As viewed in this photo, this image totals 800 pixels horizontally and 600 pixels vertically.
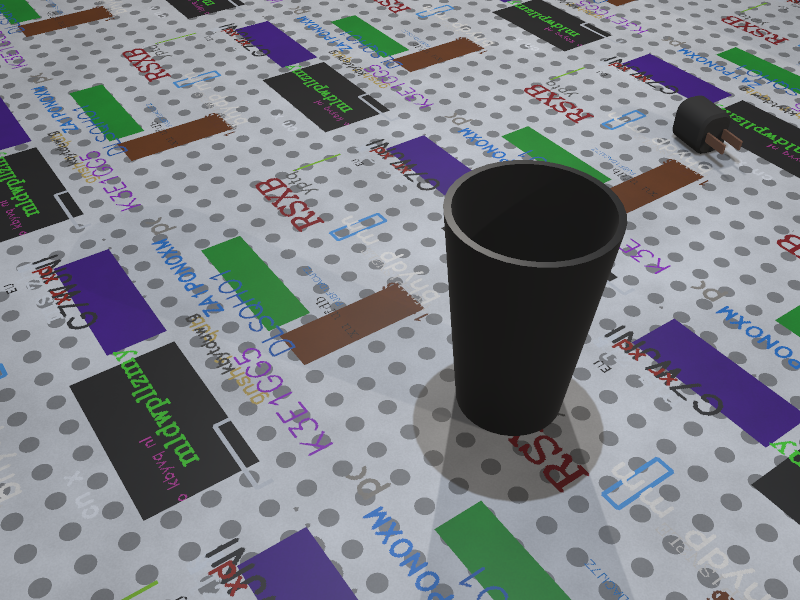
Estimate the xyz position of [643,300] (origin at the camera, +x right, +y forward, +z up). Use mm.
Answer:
(126, 440, 0)

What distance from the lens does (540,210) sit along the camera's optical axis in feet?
1.168

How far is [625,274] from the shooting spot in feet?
1.495

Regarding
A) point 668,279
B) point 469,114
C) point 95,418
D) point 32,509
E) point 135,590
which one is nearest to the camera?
point 135,590

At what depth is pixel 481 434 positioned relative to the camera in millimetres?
373

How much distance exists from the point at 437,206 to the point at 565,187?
0.530 feet

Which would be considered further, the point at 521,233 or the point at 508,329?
the point at 521,233

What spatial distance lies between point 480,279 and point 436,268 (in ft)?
0.483

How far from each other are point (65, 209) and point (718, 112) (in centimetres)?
39.9

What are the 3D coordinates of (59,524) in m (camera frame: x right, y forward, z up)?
(-0.135, 0.337, -0.089)

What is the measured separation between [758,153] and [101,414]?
1.397ft

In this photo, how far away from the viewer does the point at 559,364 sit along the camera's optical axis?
0.341m

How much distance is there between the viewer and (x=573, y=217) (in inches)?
13.77

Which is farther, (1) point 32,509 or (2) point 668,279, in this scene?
(2) point 668,279

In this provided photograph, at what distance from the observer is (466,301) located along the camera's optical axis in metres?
0.326

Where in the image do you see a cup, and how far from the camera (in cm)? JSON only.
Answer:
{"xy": [521, 301], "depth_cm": 30.9}

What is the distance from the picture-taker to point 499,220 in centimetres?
35.9

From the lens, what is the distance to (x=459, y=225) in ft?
1.123
